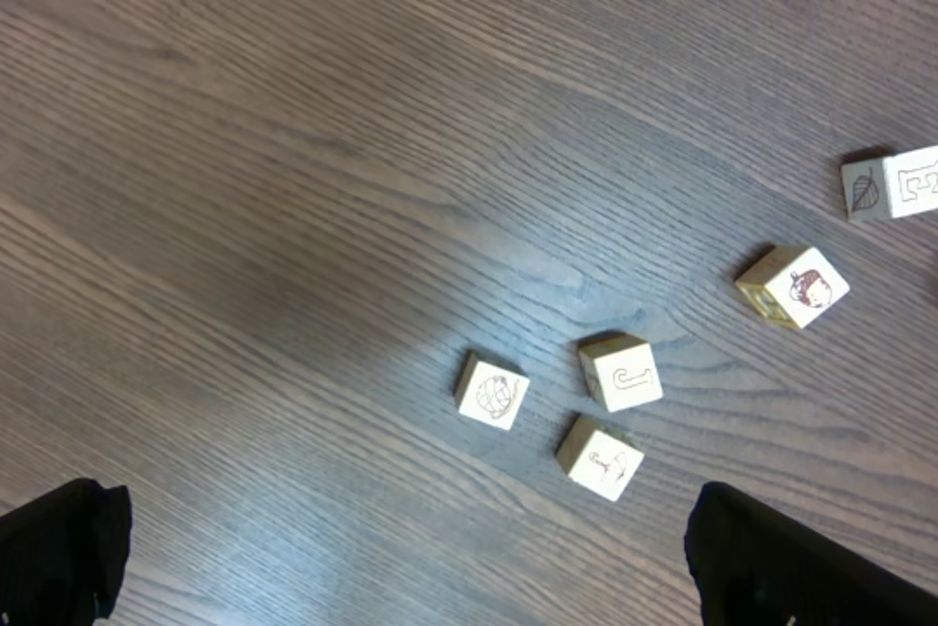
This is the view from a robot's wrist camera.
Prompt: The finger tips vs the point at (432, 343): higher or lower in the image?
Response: lower

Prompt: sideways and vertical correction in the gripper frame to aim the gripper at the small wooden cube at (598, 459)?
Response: 11 cm to the right; 13 cm down

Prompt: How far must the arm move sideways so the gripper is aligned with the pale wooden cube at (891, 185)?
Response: 25 cm to the right

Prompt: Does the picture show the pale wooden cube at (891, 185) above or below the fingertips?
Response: above

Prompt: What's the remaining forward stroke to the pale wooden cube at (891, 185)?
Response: 20 cm

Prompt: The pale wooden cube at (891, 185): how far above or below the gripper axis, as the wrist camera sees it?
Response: 1 cm up

